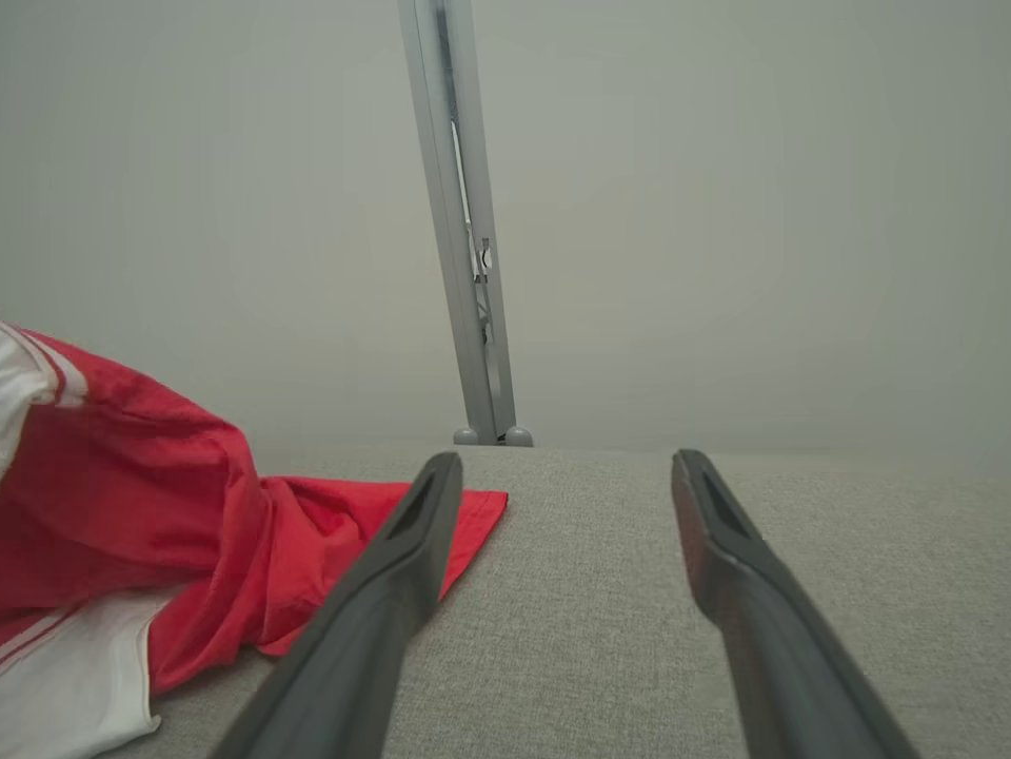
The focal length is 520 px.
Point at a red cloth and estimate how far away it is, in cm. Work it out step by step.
Position in the image: (132, 504)
Edge pixels: (103, 358), (160, 692)
Size in the image = √((160 − 103)² + (692 − 358)²) = 339 px
Real size ≈ 14.4 cm
Depth = focal length × real size / size in the image = 520 × 14.4 / 339 = 22.1 cm
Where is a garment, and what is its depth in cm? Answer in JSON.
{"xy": [84, 509], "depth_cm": 23.7}
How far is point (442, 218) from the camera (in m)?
0.63
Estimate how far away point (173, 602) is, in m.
0.23
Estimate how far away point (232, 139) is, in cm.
62.8
